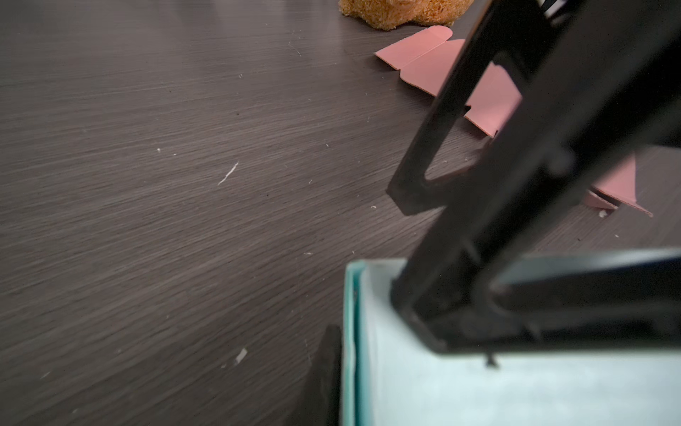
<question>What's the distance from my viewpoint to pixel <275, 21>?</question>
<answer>around 0.325 meters</answer>
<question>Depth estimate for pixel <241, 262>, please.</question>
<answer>around 0.147 meters</answer>
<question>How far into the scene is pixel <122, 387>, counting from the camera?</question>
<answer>around 0.109 meters</answer>
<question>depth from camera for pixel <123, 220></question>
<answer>around 0.148 meters</answer>
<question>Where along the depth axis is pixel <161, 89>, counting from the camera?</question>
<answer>around 0.217 meters</answer>
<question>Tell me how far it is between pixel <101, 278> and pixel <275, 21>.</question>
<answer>around 0.335 meters</answer>
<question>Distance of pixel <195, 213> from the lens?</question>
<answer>around 0.159 meters</answer>
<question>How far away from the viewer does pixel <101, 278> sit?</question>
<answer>around 0.130 meters</answer>
